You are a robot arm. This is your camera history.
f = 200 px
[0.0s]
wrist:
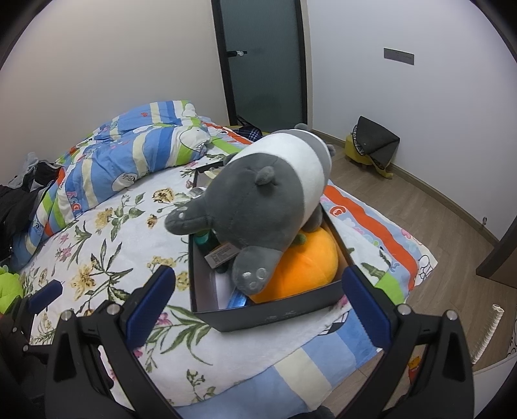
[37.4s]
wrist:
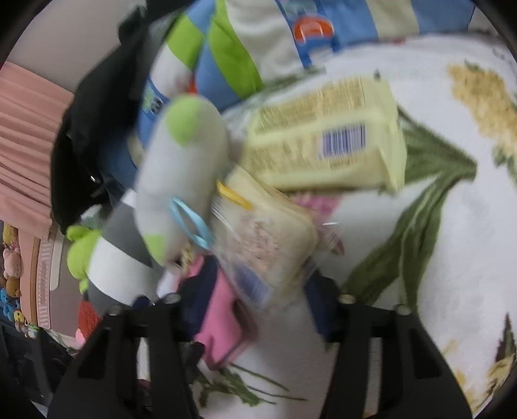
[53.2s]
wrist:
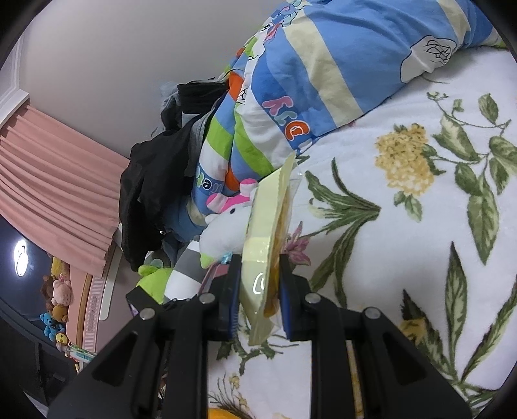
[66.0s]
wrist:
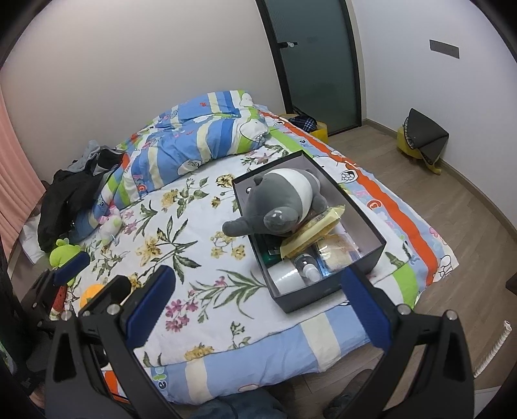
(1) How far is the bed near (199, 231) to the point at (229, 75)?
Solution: ~1153 millimeters
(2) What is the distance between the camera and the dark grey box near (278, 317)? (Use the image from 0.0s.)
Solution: ~253 millimeters
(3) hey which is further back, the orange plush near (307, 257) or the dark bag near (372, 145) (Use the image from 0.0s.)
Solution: the dark bag
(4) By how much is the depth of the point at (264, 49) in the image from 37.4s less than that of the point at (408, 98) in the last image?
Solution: 924 millimeters
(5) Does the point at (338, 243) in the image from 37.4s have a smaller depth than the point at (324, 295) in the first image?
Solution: yes
